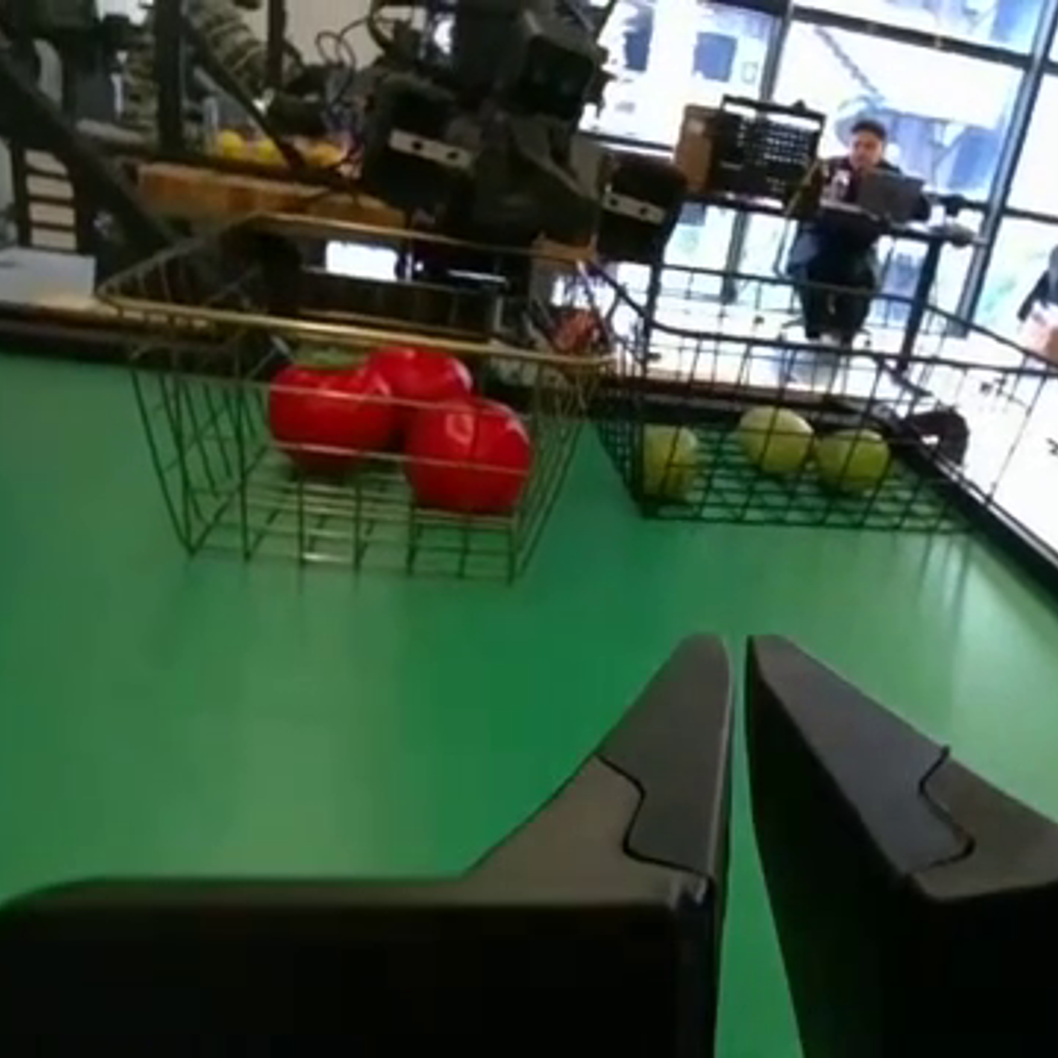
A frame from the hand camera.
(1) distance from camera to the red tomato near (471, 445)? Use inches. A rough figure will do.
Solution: 21in.
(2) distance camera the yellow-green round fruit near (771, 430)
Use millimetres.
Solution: 704mm.
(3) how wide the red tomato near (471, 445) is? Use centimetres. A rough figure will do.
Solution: 7cm.
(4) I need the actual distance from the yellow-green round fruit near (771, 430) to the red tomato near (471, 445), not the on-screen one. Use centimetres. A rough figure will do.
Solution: 25cm.
